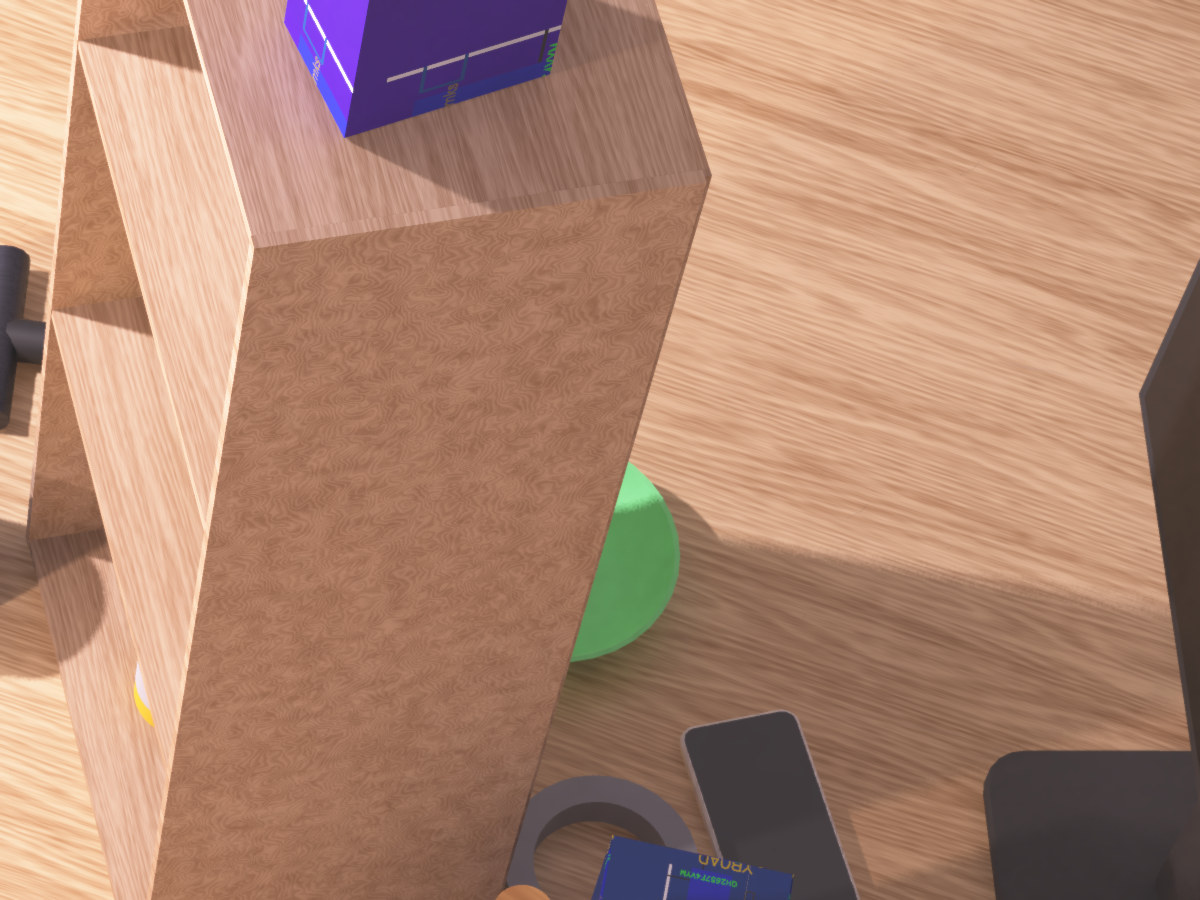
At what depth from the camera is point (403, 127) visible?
215.9 cm

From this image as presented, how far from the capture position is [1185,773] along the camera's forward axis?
289.2 centimetres

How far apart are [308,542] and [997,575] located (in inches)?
27.76

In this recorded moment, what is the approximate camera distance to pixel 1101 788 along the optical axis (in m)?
2.879

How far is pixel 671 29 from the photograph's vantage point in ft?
10.238

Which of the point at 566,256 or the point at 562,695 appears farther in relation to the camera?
the point at 562,695

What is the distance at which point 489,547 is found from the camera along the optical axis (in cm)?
240.2

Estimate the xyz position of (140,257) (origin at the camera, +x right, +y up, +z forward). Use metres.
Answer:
(-0.216, 0.090, 2.395)

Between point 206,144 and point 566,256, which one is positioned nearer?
point 566,256

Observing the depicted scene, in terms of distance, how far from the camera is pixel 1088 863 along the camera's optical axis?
9.362ft

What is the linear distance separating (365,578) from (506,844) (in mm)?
343

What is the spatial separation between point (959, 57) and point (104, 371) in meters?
0.718

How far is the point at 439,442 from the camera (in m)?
2.301

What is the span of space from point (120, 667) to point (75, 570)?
0.066m

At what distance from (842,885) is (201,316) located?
0.625 meters

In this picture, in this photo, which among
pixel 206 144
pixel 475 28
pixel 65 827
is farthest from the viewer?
pixel 65 827

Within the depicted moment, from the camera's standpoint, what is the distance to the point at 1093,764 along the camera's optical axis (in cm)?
288.7

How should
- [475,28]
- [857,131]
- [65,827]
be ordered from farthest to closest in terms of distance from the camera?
[857,131]
[65,827]
[475,28]

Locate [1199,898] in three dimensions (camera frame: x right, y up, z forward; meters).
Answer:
(0.325, -0.243, 2.765)

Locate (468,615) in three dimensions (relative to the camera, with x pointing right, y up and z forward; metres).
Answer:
(-0.063, -0.080, 2.458)

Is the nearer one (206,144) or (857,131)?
(206,144)

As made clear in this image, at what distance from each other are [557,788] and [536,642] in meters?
0.325

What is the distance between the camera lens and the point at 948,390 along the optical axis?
301.4 cm
